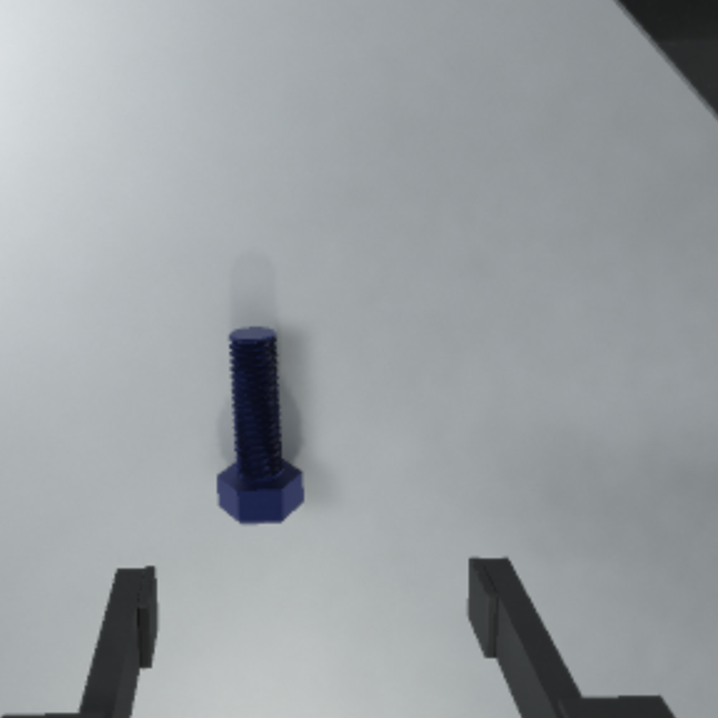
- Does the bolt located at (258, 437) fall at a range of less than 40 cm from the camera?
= Yes
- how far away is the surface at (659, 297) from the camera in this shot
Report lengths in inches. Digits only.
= 12.4
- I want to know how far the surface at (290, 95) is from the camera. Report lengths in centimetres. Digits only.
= 28.0
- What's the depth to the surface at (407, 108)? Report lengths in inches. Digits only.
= 11.2
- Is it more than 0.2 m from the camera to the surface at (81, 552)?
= Yes
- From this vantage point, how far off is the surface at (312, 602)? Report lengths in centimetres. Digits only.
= 33.5
